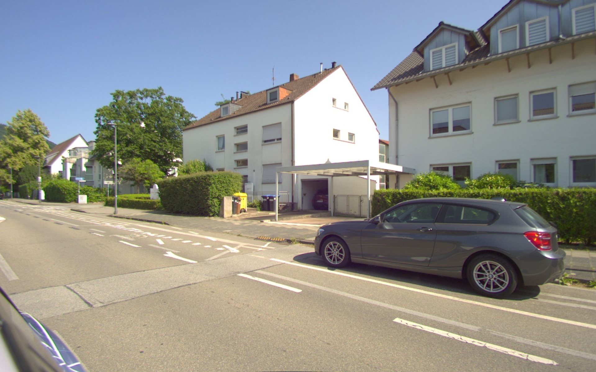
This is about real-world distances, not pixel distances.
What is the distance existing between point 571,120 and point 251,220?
13167 mm

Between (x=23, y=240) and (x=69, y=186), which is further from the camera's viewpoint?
(x=69, y=186)

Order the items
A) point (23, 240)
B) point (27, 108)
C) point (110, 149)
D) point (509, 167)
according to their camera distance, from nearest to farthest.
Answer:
point (23, 240) → point (509, 167) → point (110, 149) → point (27, 108)

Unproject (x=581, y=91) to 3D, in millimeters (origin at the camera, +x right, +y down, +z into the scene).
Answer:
(12833, -4053, 13796)

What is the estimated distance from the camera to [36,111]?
236 feet

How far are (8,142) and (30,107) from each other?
9.08m

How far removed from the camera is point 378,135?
3140cm

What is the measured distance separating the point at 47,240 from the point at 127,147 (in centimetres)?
3406

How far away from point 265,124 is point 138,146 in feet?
75.2

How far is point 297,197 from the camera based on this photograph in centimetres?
2169

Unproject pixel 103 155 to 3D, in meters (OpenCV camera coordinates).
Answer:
(-23.41, -3.56, 38.10)

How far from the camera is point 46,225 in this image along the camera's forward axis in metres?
11.7

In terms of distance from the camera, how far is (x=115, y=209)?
67.7 ft

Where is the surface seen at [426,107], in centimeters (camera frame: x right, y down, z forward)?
(670, -379, 1562)

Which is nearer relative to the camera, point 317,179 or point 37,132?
point 317,179

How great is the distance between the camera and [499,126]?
13.5 metres

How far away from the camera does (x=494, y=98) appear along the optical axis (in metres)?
13.7

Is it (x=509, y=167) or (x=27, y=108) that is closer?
(x=509, y=167)

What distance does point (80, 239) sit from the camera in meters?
8.32

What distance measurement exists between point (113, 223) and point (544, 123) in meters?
17.7

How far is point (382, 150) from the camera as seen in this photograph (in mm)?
32318

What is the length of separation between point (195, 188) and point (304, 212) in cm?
639

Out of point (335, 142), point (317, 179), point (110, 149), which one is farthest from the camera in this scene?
point (110, 149)
